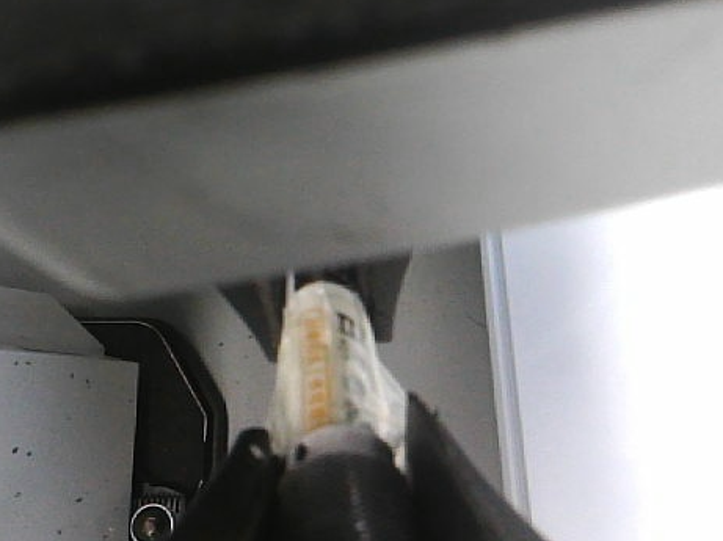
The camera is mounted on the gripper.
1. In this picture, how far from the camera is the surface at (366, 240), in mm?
72 mm
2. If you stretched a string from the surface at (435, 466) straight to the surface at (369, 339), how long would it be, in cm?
4.0 cm
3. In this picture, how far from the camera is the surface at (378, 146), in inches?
2.4 in
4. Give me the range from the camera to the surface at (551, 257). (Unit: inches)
17.6 in
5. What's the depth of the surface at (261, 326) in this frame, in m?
0.155 m
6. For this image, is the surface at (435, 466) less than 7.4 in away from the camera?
yes
